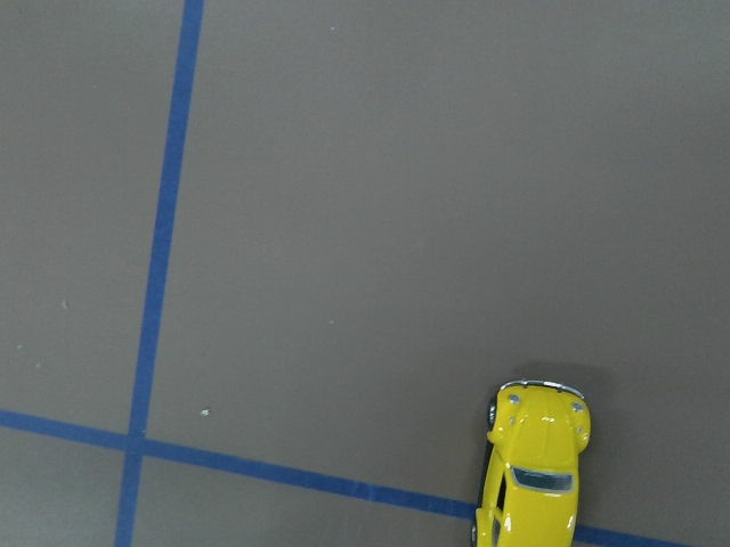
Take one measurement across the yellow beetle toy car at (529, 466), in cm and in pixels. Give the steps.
Actual size ≈ 4.2 cm
Opposite edges: (490, 461), (577, 473)
Size in the image = √((577 − 490)² + (473 − 461)²) = 88 px
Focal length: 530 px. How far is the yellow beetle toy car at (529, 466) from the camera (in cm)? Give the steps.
Depth = focal length × actual size / size in the image = 530 × 4.2 / 88 = 25.3 cm
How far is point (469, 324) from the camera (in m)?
0.28
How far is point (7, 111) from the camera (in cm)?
28.2
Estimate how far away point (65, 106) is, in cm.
28.0
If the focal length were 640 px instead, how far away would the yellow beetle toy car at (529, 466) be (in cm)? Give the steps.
Depth = focal length × actual size / size in the image = 640 × 4.2 / 88 = 30.5 cm
